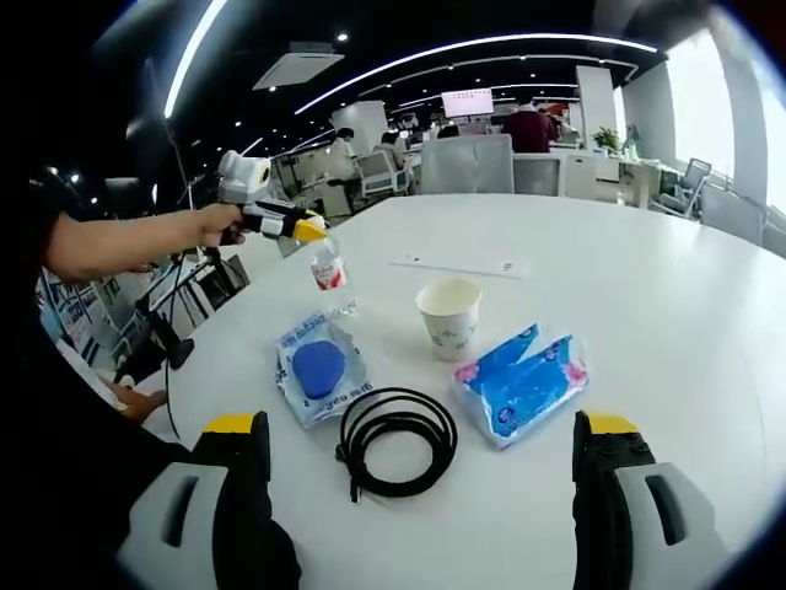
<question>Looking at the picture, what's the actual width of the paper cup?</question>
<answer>6.2 cm</answer>
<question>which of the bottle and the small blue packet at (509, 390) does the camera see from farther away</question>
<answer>the bottle</answer>
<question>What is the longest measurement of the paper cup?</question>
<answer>10.2 cm</answer>
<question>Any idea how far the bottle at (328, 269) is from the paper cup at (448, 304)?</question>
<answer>19.8 cm</answer>
